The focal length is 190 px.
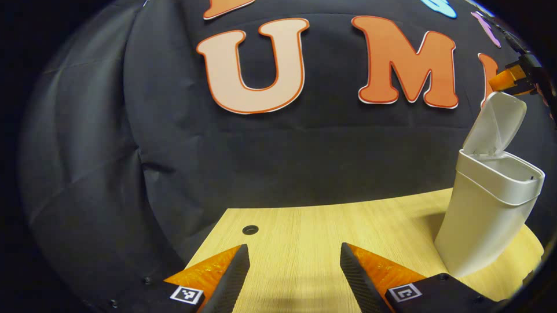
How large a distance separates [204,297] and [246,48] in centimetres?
56.3

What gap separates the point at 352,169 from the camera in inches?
21.59

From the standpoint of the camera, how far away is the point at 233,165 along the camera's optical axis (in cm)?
58.7

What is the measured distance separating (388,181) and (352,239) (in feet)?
0.87

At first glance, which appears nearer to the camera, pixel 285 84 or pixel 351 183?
pixel 285 84

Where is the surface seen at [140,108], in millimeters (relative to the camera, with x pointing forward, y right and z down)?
(421, -409, -169)

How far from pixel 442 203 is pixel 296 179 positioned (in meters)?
0.57

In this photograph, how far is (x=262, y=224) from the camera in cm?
57.7

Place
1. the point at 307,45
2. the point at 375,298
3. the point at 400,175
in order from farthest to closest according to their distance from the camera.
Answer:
the point at 400,175 > the point at 307,45 > the point at 375,298

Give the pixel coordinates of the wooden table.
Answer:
(292,229)

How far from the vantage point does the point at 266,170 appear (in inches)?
22.99

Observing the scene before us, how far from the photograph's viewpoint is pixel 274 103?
489 millimetres

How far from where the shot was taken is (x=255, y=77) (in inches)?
18.28

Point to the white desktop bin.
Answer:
[486,217]

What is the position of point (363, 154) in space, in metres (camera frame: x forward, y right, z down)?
(0.523, 0.258, -0.009)

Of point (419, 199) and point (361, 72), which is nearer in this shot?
point (361, 72)

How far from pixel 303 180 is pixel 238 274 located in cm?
49.3

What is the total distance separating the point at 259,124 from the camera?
52.4cm

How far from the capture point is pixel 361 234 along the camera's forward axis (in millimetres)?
455
